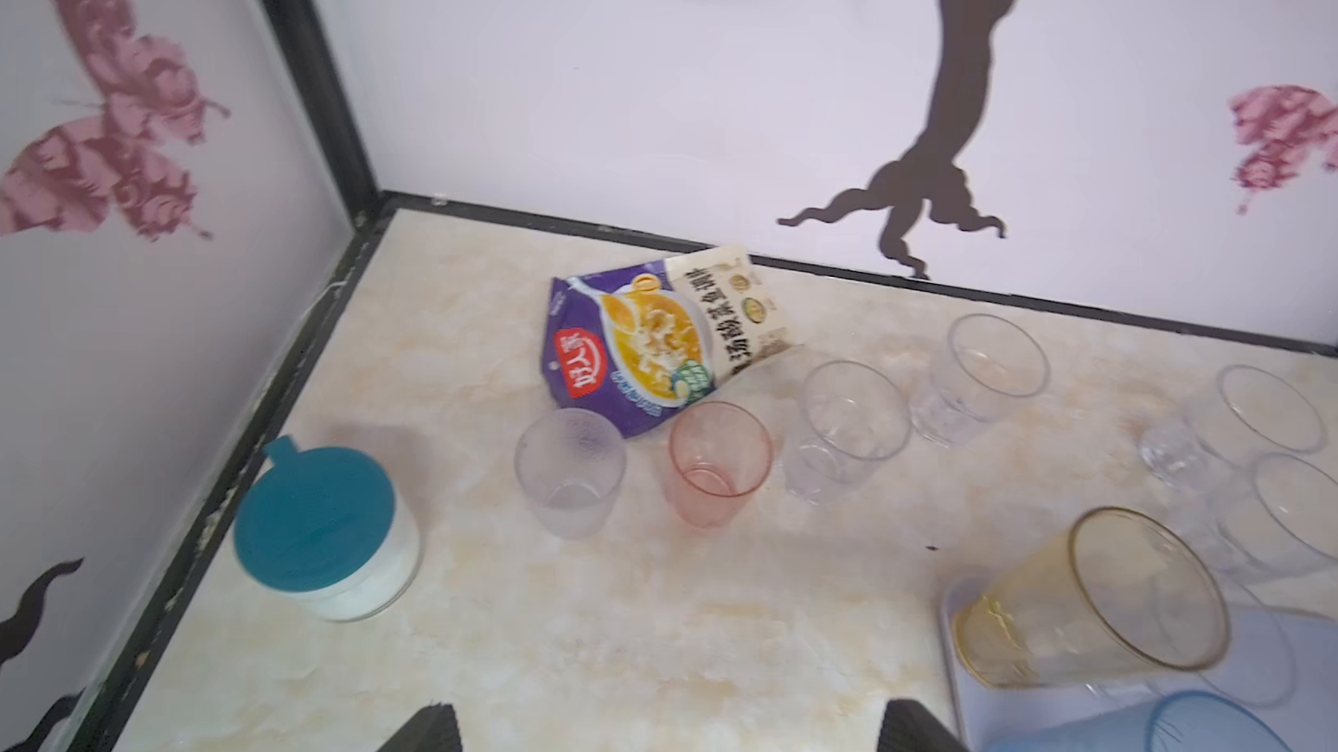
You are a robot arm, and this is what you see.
<question>Starting from the middle of the photo, should the arm slide right or left to avoid the teal lid? Answer in JSON.</question>
<answer>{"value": "right"}</answer>
<question>Would pulling the teal lid to the left bring it closer to the centre of the photo? Answer in JSON.</question>
<answer>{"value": "no"}</answer>
